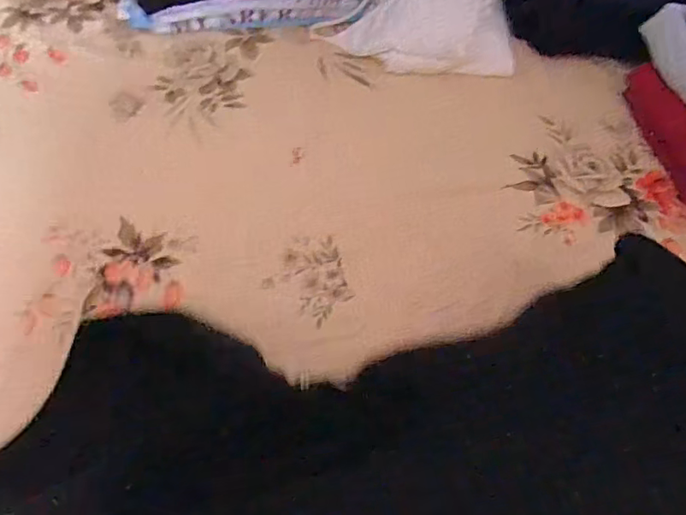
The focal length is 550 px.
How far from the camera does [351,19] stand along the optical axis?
0.762 m

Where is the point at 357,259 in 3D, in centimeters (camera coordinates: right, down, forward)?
(1.6, 0.2, 57.3)

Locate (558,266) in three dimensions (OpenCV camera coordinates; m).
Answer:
(0.227, 0.009, 0.569)

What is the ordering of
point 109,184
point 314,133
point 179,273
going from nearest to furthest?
point 179,273 < point 109,184 < point 314,133

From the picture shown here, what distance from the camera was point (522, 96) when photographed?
0.705 m

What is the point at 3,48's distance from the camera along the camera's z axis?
0.728 meters

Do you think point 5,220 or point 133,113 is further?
point 133,113

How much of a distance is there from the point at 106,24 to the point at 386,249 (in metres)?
0.519

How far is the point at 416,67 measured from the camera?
71.7cm

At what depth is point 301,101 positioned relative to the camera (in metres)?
0.696

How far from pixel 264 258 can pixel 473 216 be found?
235 mm

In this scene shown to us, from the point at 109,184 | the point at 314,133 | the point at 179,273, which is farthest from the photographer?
the point at 314,133

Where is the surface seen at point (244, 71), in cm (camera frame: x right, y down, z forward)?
(-12.9, -24.4, 72.3)

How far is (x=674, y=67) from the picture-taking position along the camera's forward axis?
0.631 metres

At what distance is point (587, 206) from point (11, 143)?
2.168 ft

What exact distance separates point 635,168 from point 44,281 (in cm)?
66.5

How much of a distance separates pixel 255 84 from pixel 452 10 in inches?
10.86

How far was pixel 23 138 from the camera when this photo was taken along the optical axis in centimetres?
64.2

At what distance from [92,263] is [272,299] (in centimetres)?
18.1

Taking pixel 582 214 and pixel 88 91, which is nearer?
pixel 582 214

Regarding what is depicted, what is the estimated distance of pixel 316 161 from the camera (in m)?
0.642

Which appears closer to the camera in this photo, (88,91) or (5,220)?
(5,220)

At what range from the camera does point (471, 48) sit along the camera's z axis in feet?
2.339
